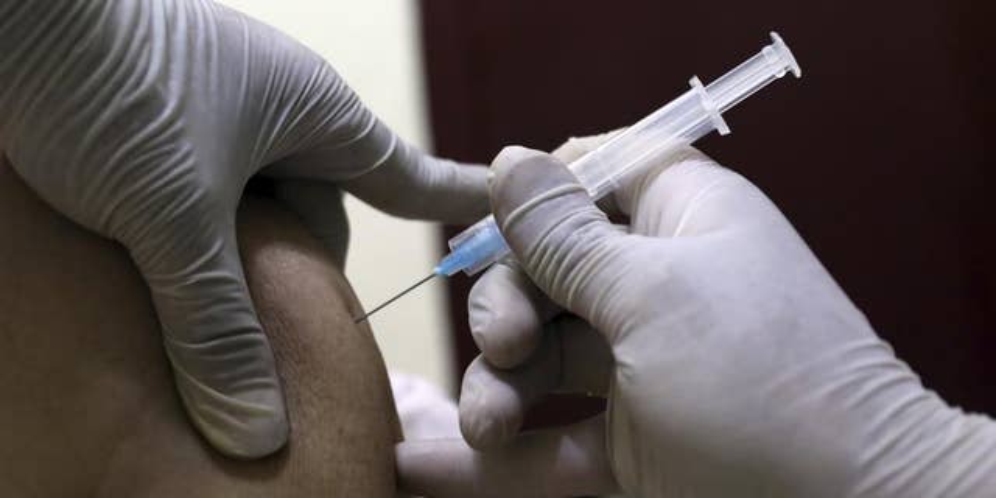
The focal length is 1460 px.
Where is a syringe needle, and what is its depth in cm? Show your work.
Location: (394, 298)
Opposite edges: (354, 322), (436, 274)
Size in the image = sqrt((436 - 354)**2 + (322 - 274)**2) = 95 px
Actual size ~ 2.2 cm
Depth = focal length * actual size / size in the image = 1460 * 2.2 / 95 = 33.8 cm
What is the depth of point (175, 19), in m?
0.293
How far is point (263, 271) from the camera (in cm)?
31.5
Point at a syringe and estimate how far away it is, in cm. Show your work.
Location: (634, 151)
Opposite edges: (357, 319), (789, 52)
Size in the image = sqrt((789 - 357)**2 + (319 - 52)**2) = 508 px
Actual size ~ 11.1 cm
Depth = focal length * actual size / size in the image = 1460 * 11.1 / 508 = 31.9 cm
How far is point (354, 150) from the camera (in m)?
0.329
